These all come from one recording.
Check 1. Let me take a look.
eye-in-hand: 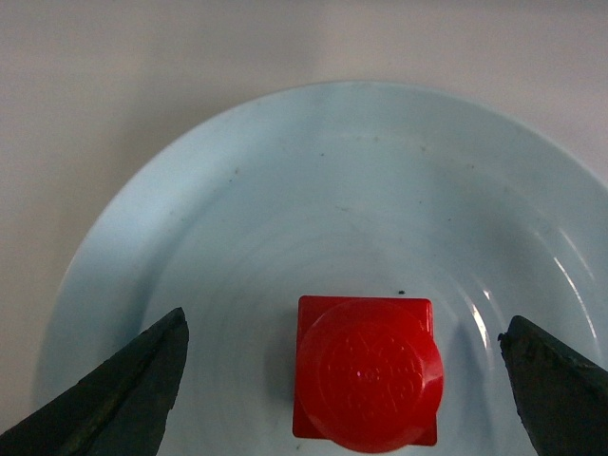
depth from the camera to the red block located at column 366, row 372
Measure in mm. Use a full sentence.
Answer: The camera sees the red block located at column 366, row 372 at a depth of 73 mm.
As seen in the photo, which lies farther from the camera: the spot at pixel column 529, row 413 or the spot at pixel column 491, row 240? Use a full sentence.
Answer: Out of the spot at pixel column 529, row 413 and the spot at pixel column 491, row 240, the one further from the camera is the spot at pixel column 491, row 240.
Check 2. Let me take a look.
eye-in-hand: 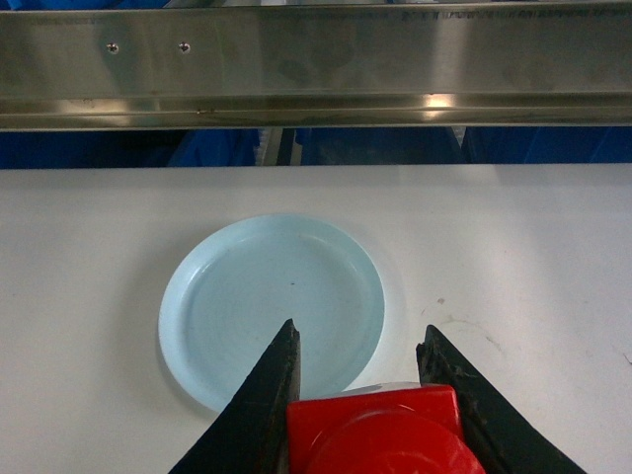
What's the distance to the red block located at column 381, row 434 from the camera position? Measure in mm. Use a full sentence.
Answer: Relative to the camera, the red block located at column 381, row 434 sits at a depth of 63 mm.
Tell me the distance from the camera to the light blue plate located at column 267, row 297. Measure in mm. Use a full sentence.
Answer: From the lens, the light blue plate located at column 267, row 297 is about 347 mm away.
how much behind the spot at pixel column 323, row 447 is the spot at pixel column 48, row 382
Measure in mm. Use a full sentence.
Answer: With the spot at pixel column 323, row 447 set to zero depth, the spot at pixel column 48, row 382 sits at 242 mm.
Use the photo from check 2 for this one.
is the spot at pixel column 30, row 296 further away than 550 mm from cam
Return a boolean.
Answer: false
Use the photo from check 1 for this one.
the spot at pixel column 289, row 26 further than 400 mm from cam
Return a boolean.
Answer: false
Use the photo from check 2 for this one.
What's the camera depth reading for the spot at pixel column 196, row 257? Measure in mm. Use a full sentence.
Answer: The picture puts the spot at pixel column 196, row 257 at a depth of 355 mm.
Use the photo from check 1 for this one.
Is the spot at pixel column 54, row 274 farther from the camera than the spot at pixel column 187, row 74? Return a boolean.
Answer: false
